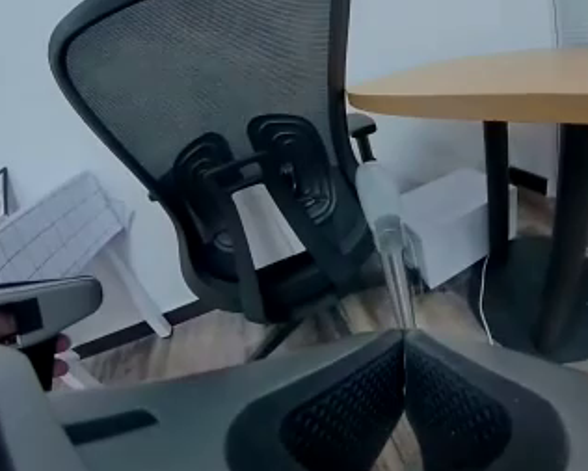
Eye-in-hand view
In three-dimensional space, how far apart are pixel (216, 248) and pixel (415, 120)?

About 876 mm.

Tell me which of pixel (469, 172) and pixel (151, 231) is more distant from the lens.

Pixel (151, 231) is more distant.

Tell me which of pixel (523, 134) and pixel (417, 248) is more distant from the lens.

Pixel (523, 134) is farther.

At what distance from the camera does pixel (581, 252) appear?

I'd say 352 mm.

Which one's nearer, pixel (415, 120) or pixel (216, 248)?

Pixel (216, 248) is closest.

